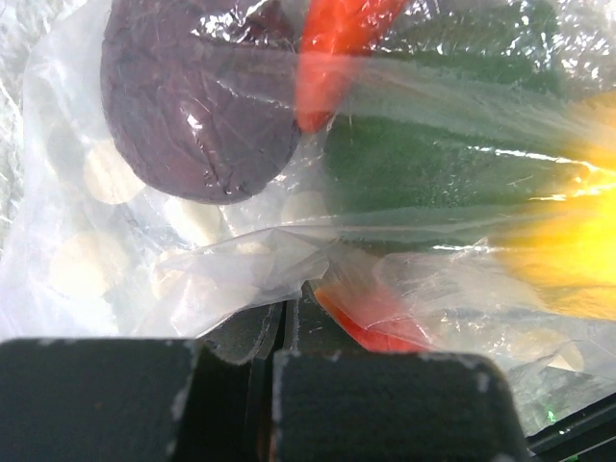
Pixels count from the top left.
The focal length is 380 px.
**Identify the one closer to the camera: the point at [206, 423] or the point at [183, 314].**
the point at [206, 423]

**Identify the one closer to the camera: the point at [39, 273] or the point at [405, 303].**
the point at [405, 303]

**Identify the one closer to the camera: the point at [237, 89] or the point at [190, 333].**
the point at [237, 89]

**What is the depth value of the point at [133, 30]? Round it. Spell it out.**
ten centimetres

